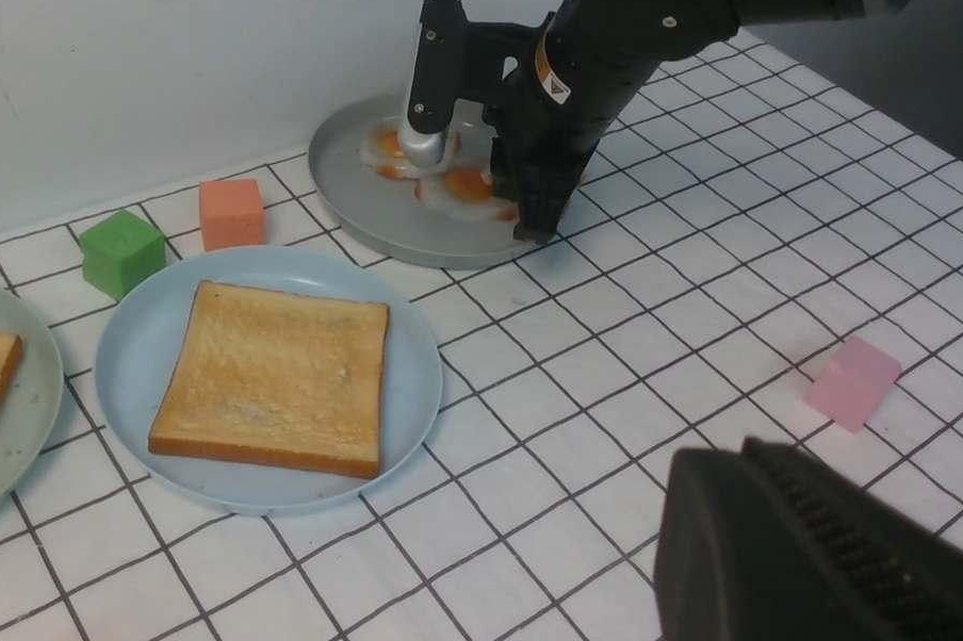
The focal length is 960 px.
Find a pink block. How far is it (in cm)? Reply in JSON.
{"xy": [854, 381], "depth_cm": 54.8}
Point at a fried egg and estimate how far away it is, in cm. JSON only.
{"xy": [452, 193], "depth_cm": 66.9}
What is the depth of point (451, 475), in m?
0.510
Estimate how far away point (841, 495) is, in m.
0.103
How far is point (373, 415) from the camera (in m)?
0.505
